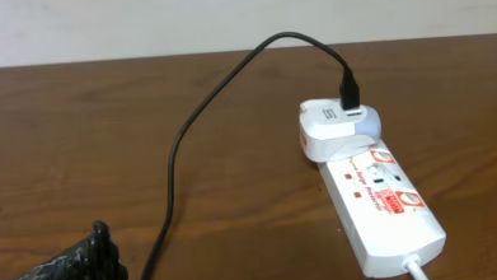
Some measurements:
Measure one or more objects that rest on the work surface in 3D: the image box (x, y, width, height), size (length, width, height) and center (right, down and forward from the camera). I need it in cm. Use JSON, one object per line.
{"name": "white power strip", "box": [319, 141, 127, 136], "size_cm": [10.3, 6.3, 2.9], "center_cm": [9.8, 5.6, 31.3]}

